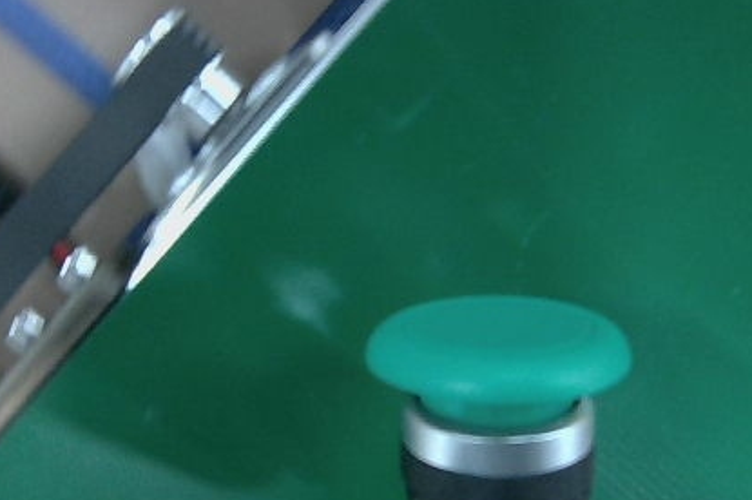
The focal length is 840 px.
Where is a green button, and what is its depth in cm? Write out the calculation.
Pixel: (506, 365)
Endpoints: (368, 363), (629, 363)
Size in pixels = 629 − 368 = 261 px
Physical size ≈ 4.0 cm
Depth = focal length × physical size / size in pixels = 840 × 4.0 / 261 = 12.9 cm
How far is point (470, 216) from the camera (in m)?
0.162
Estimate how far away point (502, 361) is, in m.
0.122
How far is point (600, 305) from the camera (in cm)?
17.2
